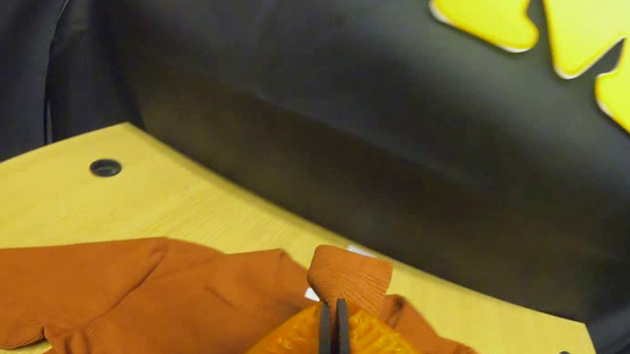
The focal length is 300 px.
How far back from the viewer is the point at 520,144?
272 mm

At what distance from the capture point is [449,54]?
0.261 meters

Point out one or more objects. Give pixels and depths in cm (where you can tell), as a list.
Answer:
- pale wooden table [53,201]
- garment [153,324]: 20.6 cm

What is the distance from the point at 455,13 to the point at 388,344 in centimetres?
33.6

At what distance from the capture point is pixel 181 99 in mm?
404

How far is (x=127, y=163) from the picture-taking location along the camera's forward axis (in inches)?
16.01

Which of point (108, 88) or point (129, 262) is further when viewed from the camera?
point (108, 88)

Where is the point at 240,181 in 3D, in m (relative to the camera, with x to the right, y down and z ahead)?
(-0.122, 0.007, 0.460)

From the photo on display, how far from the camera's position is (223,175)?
0.469m

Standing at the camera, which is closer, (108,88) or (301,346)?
(301,346)

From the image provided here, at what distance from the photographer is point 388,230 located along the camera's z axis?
1.344 ft

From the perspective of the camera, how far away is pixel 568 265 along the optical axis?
31.9cm

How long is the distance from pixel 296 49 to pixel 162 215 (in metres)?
0.289

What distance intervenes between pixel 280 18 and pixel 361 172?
244mm

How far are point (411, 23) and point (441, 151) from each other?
0.560 ft

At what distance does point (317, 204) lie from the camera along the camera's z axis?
1.411 ft

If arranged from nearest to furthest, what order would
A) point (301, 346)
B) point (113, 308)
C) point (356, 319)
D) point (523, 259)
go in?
point (301, 346) < point (356, 319) < point (113, 308) < point (523, 259)

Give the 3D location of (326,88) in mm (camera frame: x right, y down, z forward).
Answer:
(12, -117, 324)
